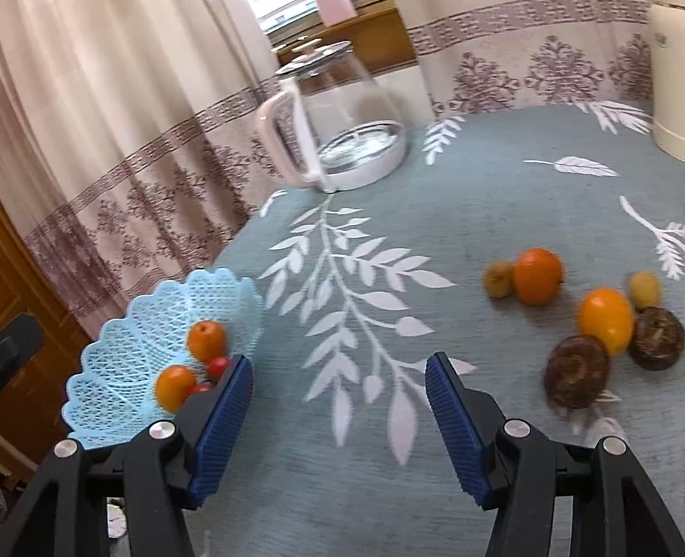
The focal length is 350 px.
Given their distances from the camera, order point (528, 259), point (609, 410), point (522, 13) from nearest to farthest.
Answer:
1. point (609, 410)
2. point (528, 259)
3. point (522, 13)

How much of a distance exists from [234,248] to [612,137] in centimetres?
52.3

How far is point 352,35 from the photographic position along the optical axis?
537mm

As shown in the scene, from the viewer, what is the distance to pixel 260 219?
0.492m

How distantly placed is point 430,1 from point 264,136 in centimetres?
34.5

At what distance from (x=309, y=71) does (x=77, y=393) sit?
0.444m

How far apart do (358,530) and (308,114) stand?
1.449ft

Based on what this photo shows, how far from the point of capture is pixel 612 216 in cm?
24.1

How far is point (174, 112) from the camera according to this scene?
0.660m

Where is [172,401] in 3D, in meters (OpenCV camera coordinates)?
(-0.137, 0.100, 0.249)

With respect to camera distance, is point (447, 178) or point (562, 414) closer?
point (562, 414)

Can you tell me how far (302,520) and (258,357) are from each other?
0.504 feet

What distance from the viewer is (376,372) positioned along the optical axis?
0.242m

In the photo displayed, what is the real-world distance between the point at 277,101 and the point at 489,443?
0.426 m

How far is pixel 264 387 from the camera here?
269mm

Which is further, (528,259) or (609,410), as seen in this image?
(528,259)

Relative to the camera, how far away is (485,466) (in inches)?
2.66

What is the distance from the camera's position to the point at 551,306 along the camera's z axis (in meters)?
0.219

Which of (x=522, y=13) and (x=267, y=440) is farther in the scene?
(x=522, y=13)

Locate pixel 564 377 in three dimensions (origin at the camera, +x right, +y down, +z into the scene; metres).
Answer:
(0.122, 0.055, 0.161)

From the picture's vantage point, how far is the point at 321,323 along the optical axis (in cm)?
30.1

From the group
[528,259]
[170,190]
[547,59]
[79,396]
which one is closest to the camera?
[528,259]

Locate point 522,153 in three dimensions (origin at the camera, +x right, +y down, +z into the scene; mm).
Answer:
(218, -149, 368)
